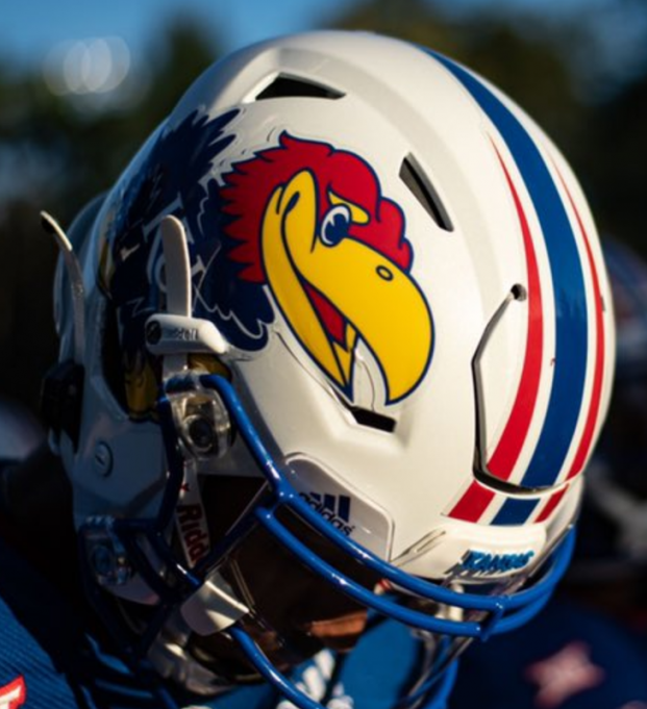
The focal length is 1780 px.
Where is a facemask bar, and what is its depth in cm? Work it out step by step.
Pixel: (404, 581)
Edge pixels: (167, 387), (514, 628)
Size in pixels = sqrt((514 - 167)^2 + (628 - 387)^2) = 422 px
Real size: about 19.8 cm
Depth = focal length * real size / size in pixels = 1780 * 19.8 / 422 = 83.5 cm
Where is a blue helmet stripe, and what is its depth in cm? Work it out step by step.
Pixel: (563, 284)
Edge pixels: (459, 66), (553, 481)
Size in pixels = sqrt((553 - 459)^2 + (481 - 66)^2) = 426 px
Real size: about 20.8 cm
Depth = focal length * real size / size in pixels = 1780 * 20.8 / 426 = 86.9 cm
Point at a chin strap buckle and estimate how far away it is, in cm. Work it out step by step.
Pixel: (105, 553)
Edge pixels: (93, 517), (118, 585)
Size in pixels = sqrt((118 - 93)^2 + (585 - 517)^2) = 72 px
Real size: about 3.5 cm
Depth = focal length * real size / size in pixels = 1780 * 3.5 / 72 = 86.5 cm
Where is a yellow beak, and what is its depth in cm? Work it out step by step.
Pixel: (347, 290)
Edge pixels: (268, 205), (418, 382)
Size in pixels = sqrt((418 - 268)^2 + (382 - 205)^2) = 232 px
Real size: about 10.9 cm
Depth = focal length * real size / size in pixels = 1780 * 10.9 / 232 = 83.6 cm
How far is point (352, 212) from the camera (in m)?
0.841
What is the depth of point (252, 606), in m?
0.870
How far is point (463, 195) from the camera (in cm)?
85.2
